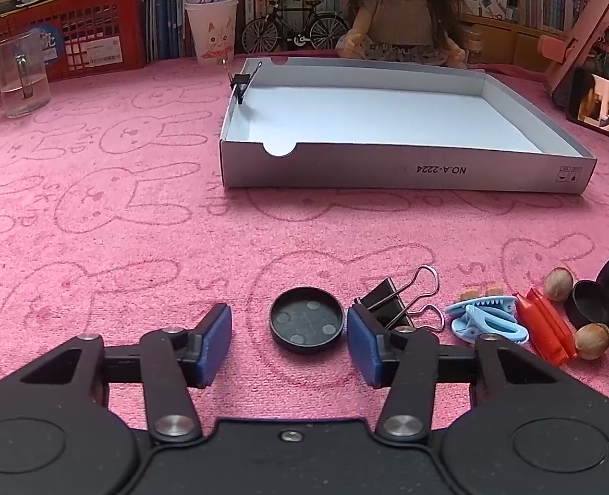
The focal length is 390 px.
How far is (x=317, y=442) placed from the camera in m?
0.059

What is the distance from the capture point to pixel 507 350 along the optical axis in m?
0.087

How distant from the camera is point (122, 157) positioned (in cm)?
29.6

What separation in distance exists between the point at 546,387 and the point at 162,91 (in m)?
0.476

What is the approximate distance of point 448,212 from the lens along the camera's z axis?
24.9cm

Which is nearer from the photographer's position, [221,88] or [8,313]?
[8,313]

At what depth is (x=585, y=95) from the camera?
0.405 metres

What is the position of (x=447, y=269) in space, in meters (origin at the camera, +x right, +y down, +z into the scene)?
(0.080, 0.013, 0.210)

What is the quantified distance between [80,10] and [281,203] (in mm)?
517

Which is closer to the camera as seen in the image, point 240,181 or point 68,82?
point 240,181

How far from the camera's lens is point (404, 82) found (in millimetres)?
434

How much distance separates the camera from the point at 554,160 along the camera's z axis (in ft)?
0.829

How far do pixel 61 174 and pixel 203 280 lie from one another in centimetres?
18.4

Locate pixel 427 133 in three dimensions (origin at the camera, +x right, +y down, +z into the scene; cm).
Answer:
(11.6, -10.5, 34.0)

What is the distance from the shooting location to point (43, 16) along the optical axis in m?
0.438

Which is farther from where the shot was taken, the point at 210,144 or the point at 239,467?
the point at 210,144

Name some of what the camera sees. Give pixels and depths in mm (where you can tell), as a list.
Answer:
- small black binder clip [242, 86]
- grey cardboard box lid [398, 174]: 257 mm
- blue hair clip [489, 321]: 168 mm
- glass cup [20, 81]
- round black cap [305, 321]: 174 mm

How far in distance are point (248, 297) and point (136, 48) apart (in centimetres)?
51.4
